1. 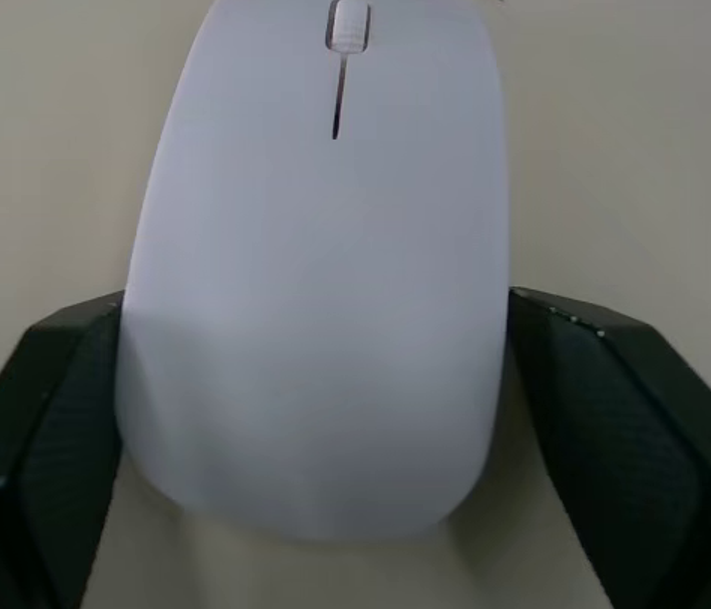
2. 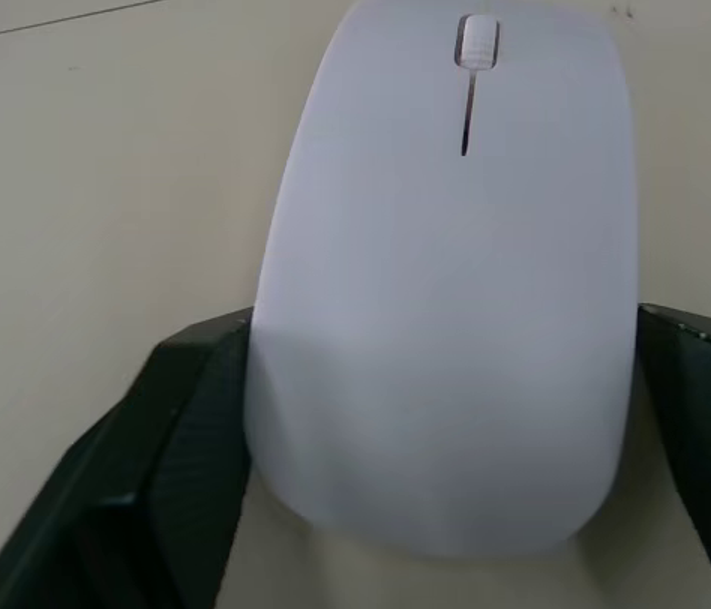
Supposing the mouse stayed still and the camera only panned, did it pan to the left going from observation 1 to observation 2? yes
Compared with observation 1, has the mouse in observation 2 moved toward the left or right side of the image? right
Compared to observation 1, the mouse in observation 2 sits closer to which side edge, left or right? right
